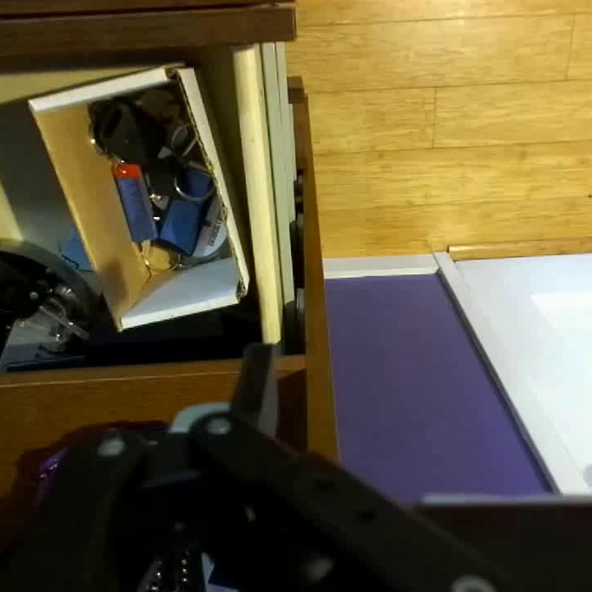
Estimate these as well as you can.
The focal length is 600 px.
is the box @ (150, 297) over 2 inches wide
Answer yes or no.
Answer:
Yes
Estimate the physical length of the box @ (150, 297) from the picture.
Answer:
5.7 inches
